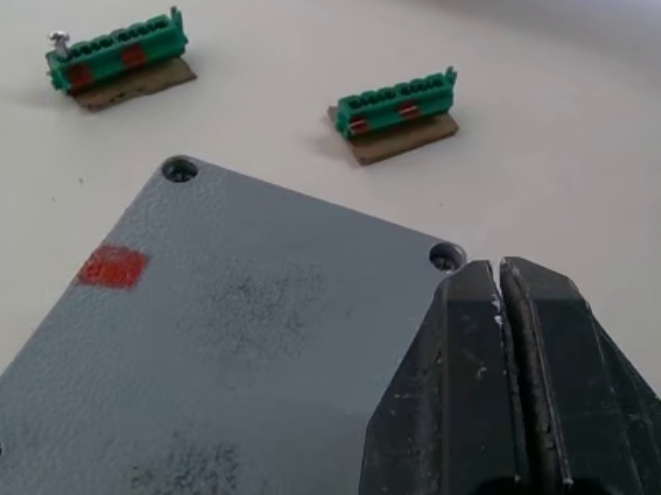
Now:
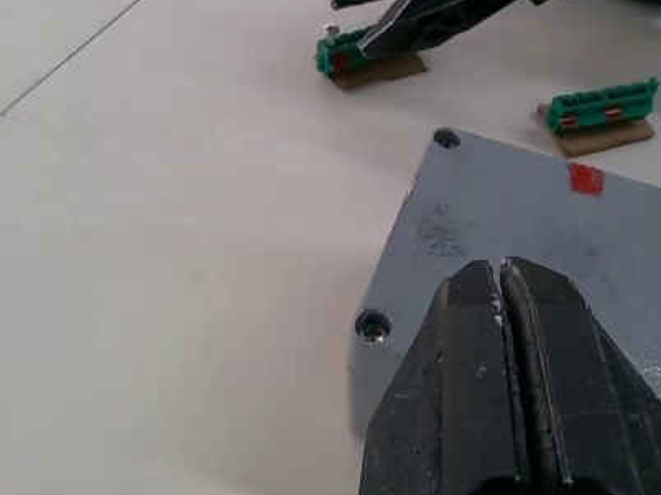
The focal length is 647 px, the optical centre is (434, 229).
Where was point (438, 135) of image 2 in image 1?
[170, 166]
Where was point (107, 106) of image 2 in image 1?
out of view
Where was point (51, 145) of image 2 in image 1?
out of view
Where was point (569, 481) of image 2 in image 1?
on the gripper
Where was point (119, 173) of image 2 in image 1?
out of view
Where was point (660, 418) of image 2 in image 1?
on the gripper
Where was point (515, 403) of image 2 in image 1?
on the gripper
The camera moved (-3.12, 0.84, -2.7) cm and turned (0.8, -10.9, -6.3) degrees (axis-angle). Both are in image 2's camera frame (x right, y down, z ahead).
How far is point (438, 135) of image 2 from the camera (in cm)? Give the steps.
Match in image 1: (170, 166)
Lens distortion: small
Without the rotation = (170, 166) rotated by (-0.8, 10.9, 6.3) degrees = (312, 158)
Parallax in x = 312 − 438 = -126 px
Pixels from centre = 312 − 434 = -122 px
Depth = (focal length × move right − pixels from centre × move ahead) / parallax = (647 × (-3.12) − (-122) × (-2.7)) / (-126) = (-2018.64 − 329.4) / (-126) = -2348.04 / (-126) = 18.6 cm
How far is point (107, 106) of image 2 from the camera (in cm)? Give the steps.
Match in image 1: out of view, so can't triangulate
Depth ≈ 25.8 cm
